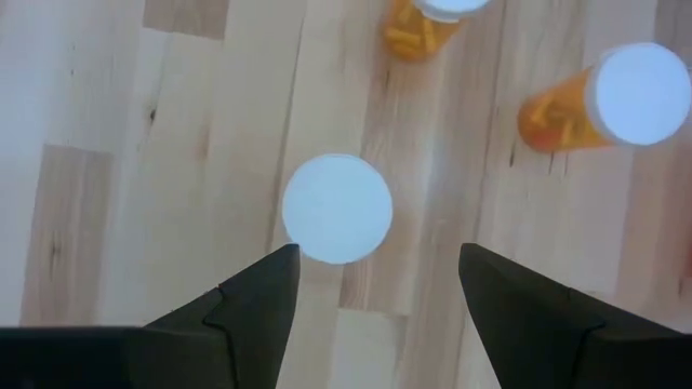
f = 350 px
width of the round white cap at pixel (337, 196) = 4 cm.
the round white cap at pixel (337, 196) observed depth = 14 cm.
